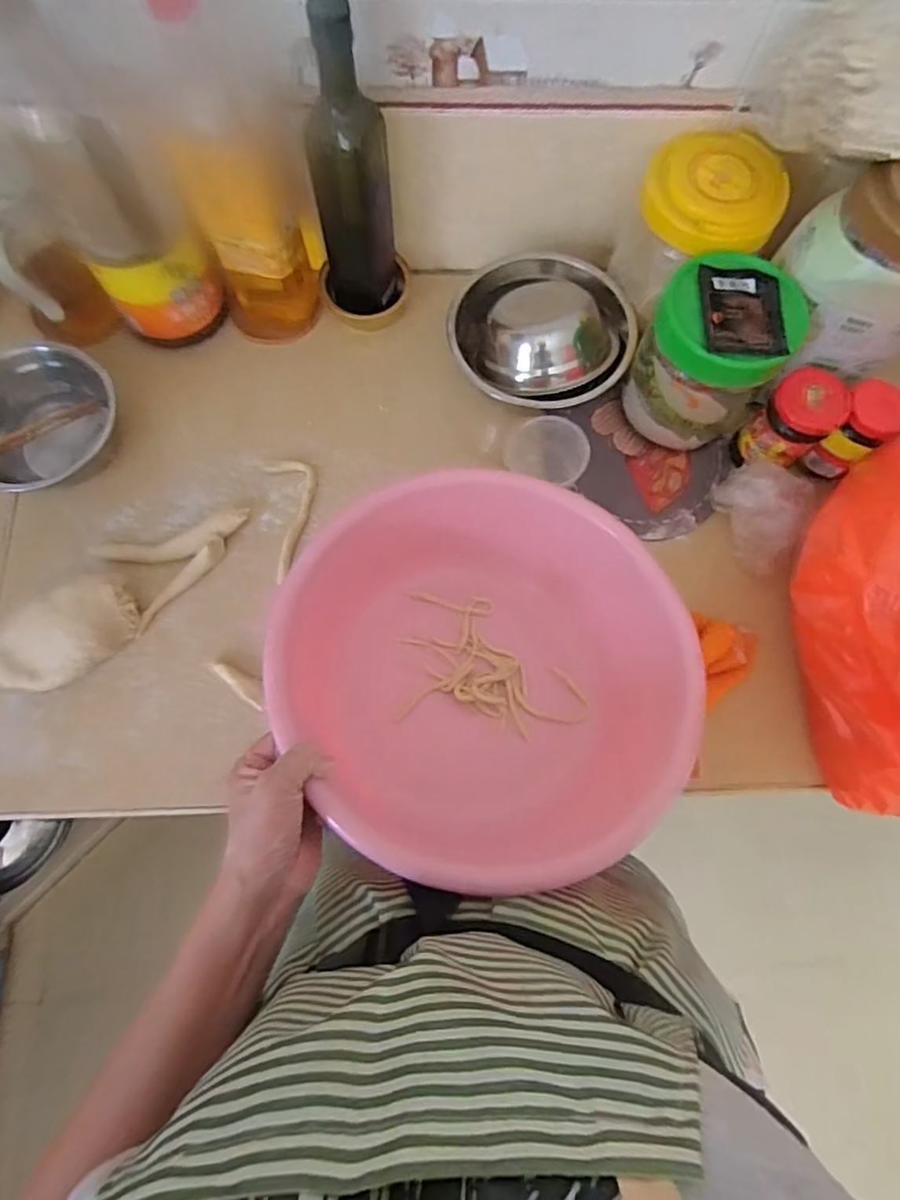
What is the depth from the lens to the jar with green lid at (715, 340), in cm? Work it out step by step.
Opposite edges: (771, 263), (642, 437)
Actual size parallel to the image plane: about 20.4 cm
Size in pixels = sqrt((771 - 642)^2 + (437 - 263)^2) = 217 px
Focal length: about 570 px
Distance from the camera = focal length * actual size / size in pixels = 570 * 20.4 / 217 = 53.6 cm
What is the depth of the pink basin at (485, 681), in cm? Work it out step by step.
Opposite edges: (263, 681), (704, 681)
Actual size parallel to the image plane: about 35.6 cm
Size in pixels = 704 - 263 = 441 px
Distance from the camera = focal length * actual size / size in pixels = 570 * 35.6 / 441 = 46.0 cm
